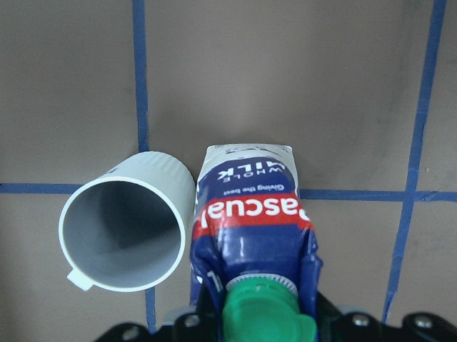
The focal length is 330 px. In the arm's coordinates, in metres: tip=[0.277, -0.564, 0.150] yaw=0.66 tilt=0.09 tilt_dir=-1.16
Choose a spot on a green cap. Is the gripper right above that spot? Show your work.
Green cap: at (260, 313)
Going straight down, the gripper lands at: (246, 200)
Offset right in the picture ≈ 0.001 m
Offset up in the picture ≈ 0.012 m (measured parallel to the ground, though from here the point appears below the landing spot)
Picture right, in the arm's axes = (cos(yaw), sin(yaw)) = (cos(0.66), sin(0.66)) = (0.790, 0.613)
Picture up, in the arm's axes = (-sin(yaw), cos(yaw)) = (-0.613, 0.790)
Move = offset right × picture right + offset up × picture up = 0.001 × (0.790, 0.613) + 0.012 × (-0.613, 0.790) = (-0.007, 0.010) m
Goal = tip + move = (0.277, -0.564) + (-0.007, 0.010) = (0.270, -0.554) m
Length of the move = √((-0.007)² + 0.010²) = 0.012 m
Lined up (within 0.02 m)? 0.012 < 0.02, so yes
